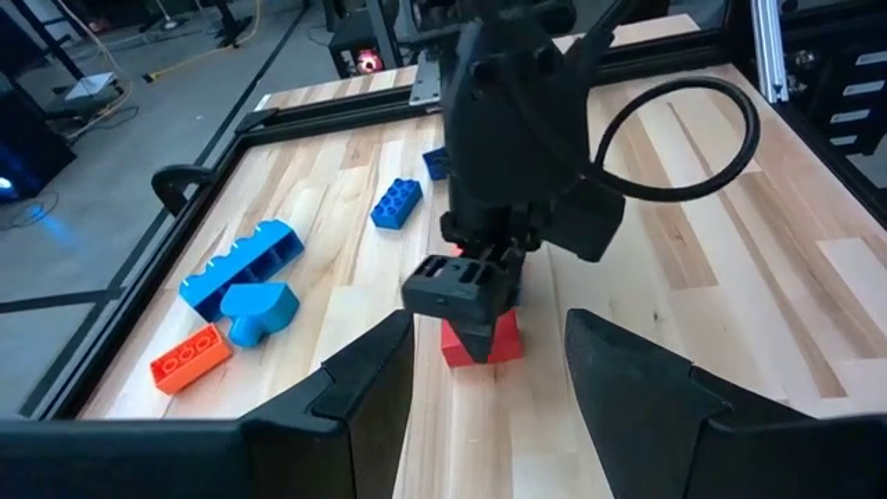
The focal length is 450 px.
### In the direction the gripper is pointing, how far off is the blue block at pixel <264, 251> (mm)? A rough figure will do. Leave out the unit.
353

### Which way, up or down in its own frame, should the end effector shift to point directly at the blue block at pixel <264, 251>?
down

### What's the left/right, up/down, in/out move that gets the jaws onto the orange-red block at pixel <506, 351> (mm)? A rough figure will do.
36 right, 138 down, 211 forward

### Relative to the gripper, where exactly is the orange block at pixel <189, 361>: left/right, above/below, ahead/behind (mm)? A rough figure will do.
247 left, 175 down, 251 forward

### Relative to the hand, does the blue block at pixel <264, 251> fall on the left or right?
left

